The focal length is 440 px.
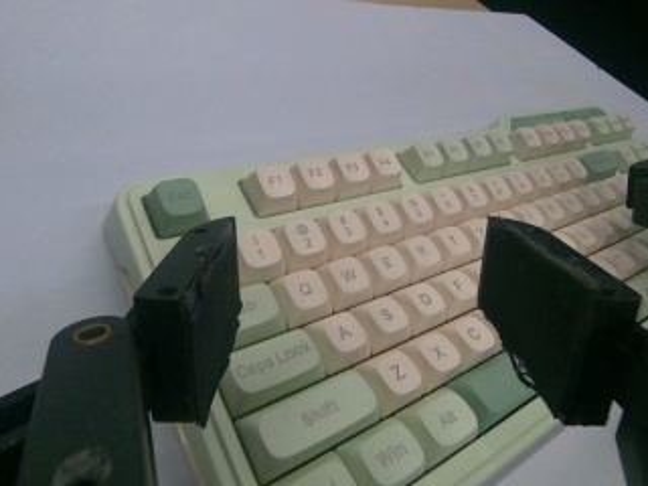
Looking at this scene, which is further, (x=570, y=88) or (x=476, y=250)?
(x=570, y=88)

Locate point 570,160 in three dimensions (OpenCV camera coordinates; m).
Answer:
(0.145, -0.048, 0.261)

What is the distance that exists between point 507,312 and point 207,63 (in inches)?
10.09

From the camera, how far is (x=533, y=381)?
0.278 feet

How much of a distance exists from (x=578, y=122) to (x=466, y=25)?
247mm

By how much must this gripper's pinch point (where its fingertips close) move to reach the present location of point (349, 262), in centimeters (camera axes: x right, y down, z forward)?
(0.2, 0.5, 5.2)

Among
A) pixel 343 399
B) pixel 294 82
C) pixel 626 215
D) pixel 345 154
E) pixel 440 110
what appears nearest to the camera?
pixel 343 399

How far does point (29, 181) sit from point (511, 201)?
8.84 inches

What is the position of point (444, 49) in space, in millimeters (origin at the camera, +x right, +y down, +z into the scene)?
(113, -183, 416)

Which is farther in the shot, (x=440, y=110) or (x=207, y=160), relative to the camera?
(x=440, y=110)

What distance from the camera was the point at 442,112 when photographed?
0.335m

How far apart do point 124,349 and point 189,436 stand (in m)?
0.074

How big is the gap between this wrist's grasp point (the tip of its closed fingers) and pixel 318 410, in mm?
49

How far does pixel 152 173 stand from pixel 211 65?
11.1 cm

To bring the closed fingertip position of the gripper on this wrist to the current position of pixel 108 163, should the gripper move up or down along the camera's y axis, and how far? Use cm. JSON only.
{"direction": "up", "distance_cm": 4.0}

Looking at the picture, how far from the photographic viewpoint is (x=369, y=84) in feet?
1.077

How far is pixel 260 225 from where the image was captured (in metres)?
0.167

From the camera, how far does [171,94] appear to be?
9.91 inches

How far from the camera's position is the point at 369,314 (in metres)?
0.152

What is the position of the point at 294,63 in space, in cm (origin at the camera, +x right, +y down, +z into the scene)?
(-2.1, -12.9, 31.5)

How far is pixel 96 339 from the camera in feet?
0.220

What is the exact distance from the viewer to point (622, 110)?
0.452 m

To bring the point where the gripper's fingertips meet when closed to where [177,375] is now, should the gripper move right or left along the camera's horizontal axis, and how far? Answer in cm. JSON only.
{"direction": "left", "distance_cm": 3.2}

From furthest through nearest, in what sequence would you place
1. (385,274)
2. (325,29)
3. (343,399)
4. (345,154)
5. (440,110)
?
(325,29) → (440,110) → (345,154) → (385,274) → (343,399)

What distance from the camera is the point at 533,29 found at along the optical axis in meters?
0.545

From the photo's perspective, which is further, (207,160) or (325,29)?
(325,29)

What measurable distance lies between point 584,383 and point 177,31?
0.316 m
